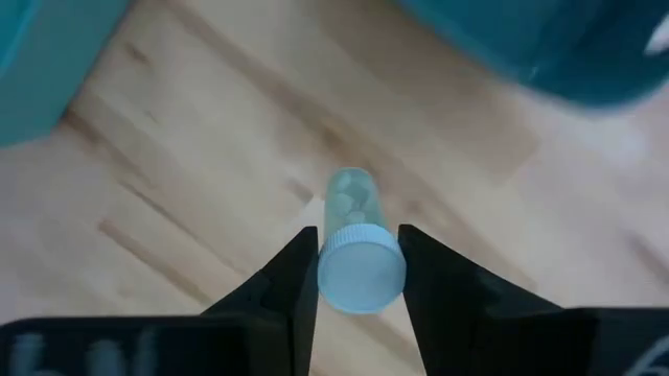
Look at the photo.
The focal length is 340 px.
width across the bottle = 0.020 meters
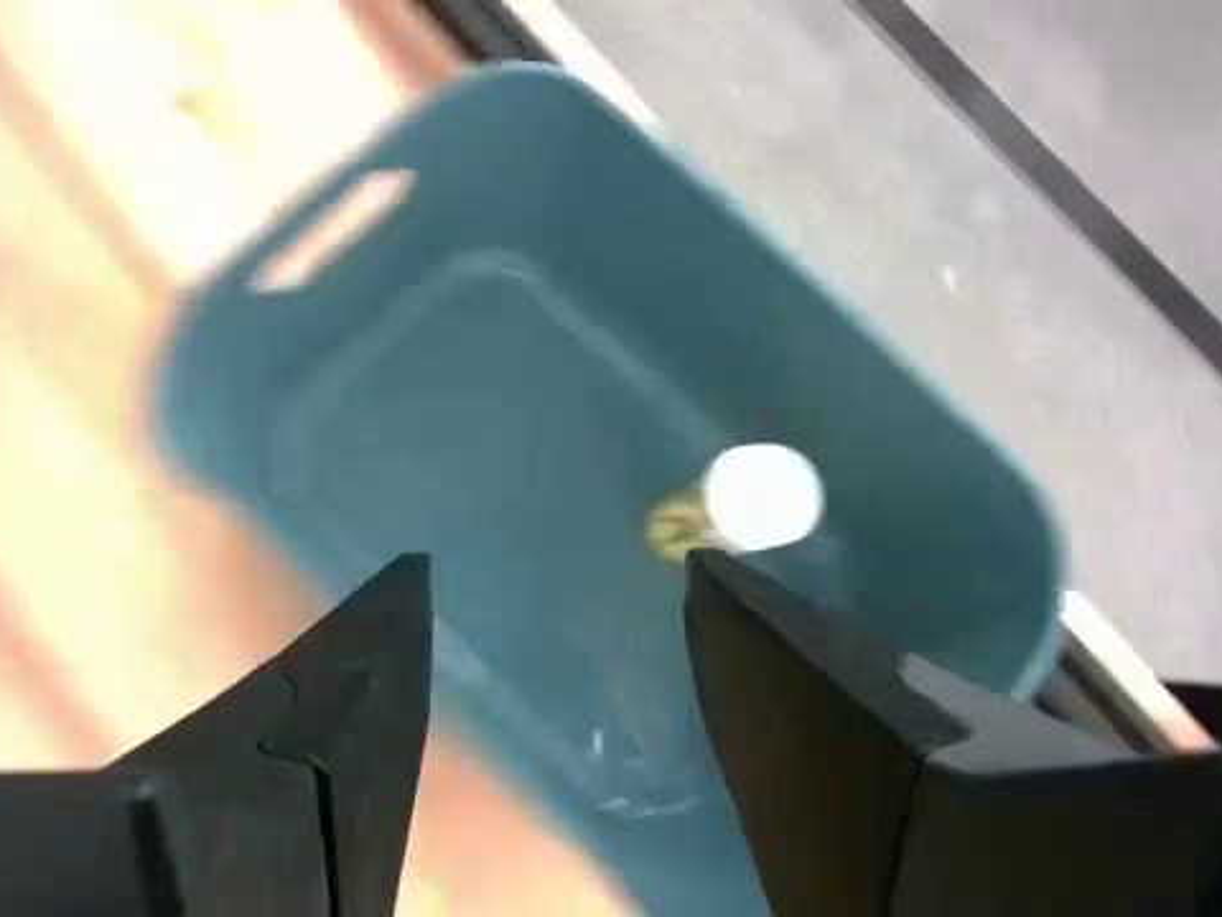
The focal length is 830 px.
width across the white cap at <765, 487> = 0.029 meters
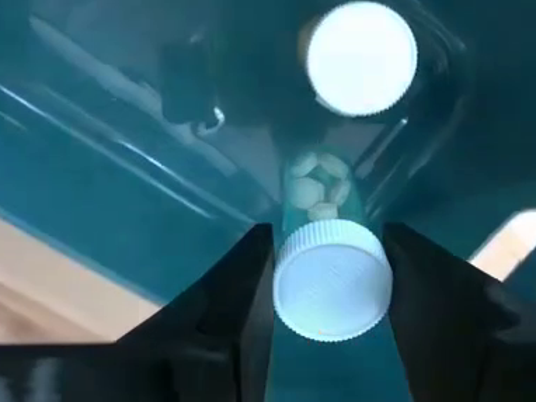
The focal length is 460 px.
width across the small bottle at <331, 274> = 0.020 meters
